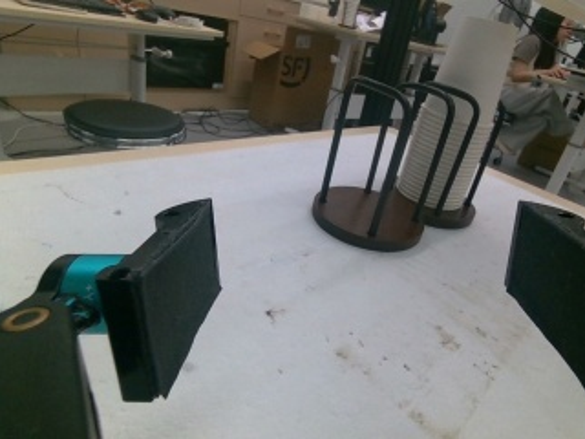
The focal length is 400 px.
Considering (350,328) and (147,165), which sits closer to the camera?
(350,328)

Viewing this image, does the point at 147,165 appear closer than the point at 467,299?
No

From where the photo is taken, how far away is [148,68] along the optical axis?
8.377ft

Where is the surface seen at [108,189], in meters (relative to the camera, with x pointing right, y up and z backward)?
(-0.154, 0.026, -0.350)

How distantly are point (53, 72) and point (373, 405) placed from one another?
1869mm

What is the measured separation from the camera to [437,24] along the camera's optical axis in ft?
10.09

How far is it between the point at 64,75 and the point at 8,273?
1730 millimetres

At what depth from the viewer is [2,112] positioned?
2182 millimetres

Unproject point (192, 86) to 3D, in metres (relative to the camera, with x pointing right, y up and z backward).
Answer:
(-0.674, 0.907, -2.780)

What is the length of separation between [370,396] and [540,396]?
10.7 cm

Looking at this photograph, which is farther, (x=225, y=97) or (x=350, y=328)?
(x=225, y=97)

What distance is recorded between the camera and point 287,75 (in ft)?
8.57

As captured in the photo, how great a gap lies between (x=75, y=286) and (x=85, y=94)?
2176 millimetres

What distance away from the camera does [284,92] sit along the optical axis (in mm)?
2659

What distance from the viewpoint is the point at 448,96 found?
0.33 metres

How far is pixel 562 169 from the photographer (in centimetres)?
248.0

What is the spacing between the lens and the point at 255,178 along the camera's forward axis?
42.3cm
